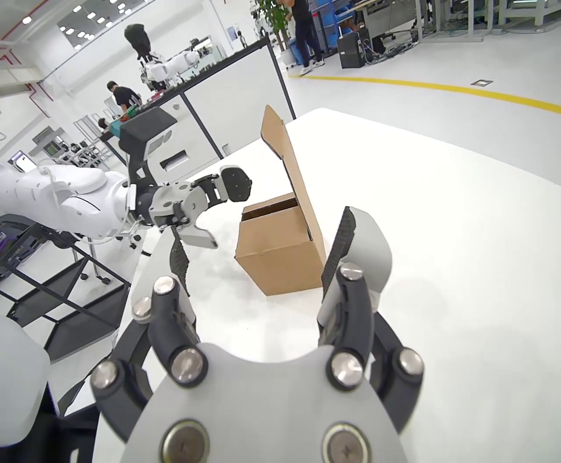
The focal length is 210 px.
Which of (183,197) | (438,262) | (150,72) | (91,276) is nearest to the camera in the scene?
(438,262)

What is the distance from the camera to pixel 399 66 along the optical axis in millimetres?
2526

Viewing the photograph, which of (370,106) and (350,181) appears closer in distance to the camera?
(350,181)

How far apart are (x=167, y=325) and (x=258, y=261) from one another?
0.474 feet

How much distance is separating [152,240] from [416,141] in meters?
0.560

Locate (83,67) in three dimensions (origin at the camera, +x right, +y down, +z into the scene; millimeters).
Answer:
(-4016, -3515, 4230)

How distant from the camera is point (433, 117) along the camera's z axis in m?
1.517

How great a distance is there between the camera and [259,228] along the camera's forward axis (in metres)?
0.218

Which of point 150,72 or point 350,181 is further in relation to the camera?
point 150,72

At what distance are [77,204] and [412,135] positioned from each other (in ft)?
1.789

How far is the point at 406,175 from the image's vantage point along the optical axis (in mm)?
296

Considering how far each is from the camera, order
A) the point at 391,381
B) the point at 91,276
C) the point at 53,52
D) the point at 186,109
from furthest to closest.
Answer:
the point at 53,52 → the point at 91,276 → the point at 186,109 → the point at 391,381

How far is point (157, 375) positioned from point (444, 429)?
0.926ft

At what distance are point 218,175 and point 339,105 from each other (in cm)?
260.5

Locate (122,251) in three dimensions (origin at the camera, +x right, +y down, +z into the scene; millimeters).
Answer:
(-1359, 215, 1940)

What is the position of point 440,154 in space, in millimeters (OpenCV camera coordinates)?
(253, -108, 292)

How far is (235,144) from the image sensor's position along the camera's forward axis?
2.896 feet

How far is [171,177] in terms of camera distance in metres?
0.911

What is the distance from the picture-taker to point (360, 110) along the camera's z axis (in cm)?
206.0

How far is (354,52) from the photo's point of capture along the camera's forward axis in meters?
2.881

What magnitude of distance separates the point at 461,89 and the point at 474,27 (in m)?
1.871

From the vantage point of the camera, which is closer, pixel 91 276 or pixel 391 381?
pixel 391 381

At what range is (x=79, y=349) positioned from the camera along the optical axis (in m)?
1.258
